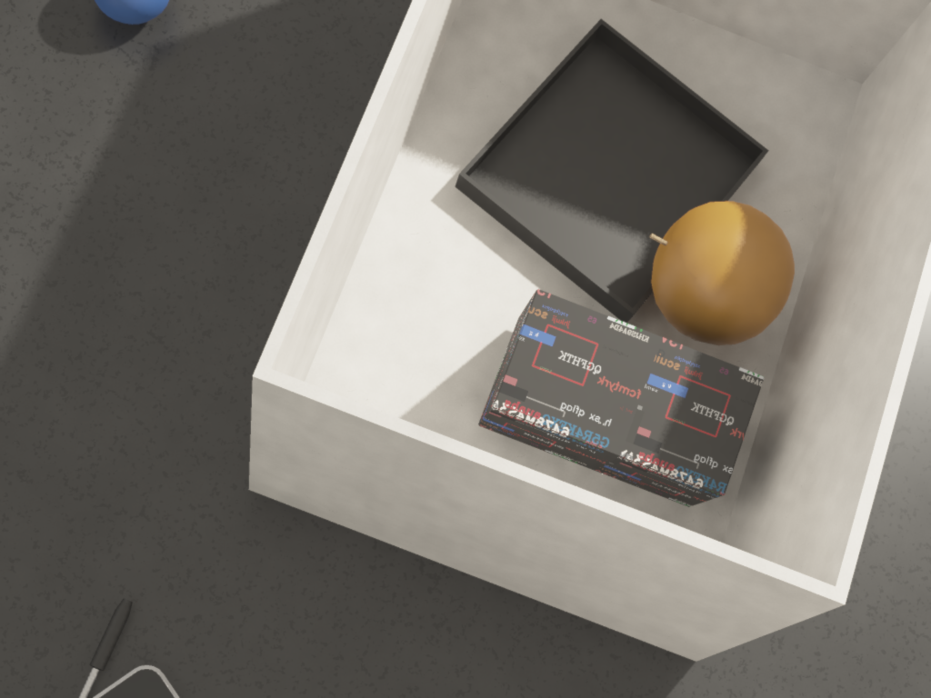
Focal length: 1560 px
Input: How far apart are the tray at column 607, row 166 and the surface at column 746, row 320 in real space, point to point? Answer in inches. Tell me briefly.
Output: About 5.7 inches apart.
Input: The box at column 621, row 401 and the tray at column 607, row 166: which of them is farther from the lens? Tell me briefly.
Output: the tray
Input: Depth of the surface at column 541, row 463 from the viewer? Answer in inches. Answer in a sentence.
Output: I'd estimate 34.2 inches.
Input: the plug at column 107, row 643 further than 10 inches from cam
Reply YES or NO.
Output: YES
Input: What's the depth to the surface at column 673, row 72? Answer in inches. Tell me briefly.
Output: Around 37.5 inches.
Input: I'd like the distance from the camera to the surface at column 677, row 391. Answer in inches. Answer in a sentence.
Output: I'd estimate 31.8 inches.
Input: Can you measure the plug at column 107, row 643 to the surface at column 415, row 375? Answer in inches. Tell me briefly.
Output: Roughly 8.6 inches.
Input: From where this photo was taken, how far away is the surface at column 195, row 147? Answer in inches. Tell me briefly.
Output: Roughly 35.4 inches from the viewpoint.
